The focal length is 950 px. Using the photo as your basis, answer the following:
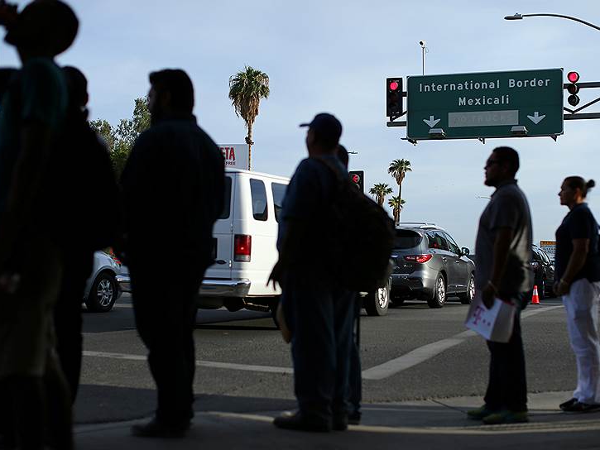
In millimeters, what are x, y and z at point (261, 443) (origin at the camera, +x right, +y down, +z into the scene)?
(-200, 1151, 4985)

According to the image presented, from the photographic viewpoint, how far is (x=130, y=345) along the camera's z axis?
10661 mm

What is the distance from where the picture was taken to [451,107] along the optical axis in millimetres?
29207

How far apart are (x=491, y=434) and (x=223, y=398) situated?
217 cm

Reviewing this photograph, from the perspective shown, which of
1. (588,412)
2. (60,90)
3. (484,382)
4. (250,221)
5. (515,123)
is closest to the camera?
(60,90)

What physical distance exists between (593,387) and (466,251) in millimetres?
14010

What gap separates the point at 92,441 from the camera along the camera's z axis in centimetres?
490

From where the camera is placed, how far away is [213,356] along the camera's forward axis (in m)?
9.74

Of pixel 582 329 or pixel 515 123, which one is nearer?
pixel 582 329

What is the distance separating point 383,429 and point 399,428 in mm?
138

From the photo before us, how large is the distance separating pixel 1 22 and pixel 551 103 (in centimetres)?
2626

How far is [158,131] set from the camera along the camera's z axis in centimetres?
488

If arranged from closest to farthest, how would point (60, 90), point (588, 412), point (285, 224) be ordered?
point (60, 90) < point (285, 224) < point (588, 412)

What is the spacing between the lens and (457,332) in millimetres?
12791

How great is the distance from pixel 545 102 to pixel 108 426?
24.8 m

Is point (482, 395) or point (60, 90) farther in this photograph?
point (482, 395)

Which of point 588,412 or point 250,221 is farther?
point 250,221

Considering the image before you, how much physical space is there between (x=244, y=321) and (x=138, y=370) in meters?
5.98

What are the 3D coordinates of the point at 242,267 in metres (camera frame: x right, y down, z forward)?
(-0.72, 0.54, 11.98)

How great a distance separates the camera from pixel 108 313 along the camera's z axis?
15680 mm

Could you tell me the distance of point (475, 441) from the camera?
554 cm

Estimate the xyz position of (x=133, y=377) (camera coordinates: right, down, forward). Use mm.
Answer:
(-1416, 1300, 8074)

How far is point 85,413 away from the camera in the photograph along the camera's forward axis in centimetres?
625
